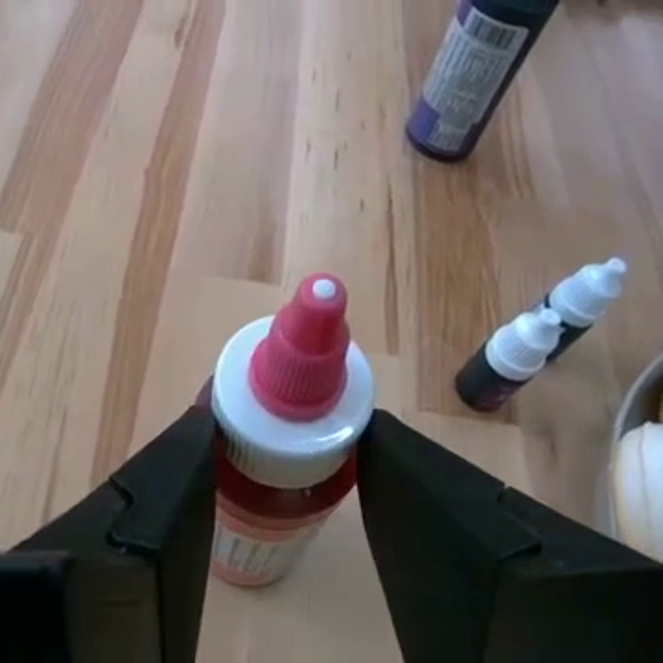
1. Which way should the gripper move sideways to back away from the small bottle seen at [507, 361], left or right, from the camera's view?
Left.
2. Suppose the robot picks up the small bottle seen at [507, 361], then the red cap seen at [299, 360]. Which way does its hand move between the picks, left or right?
Left.
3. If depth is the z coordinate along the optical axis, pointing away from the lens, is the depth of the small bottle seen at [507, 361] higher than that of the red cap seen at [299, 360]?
Yes.
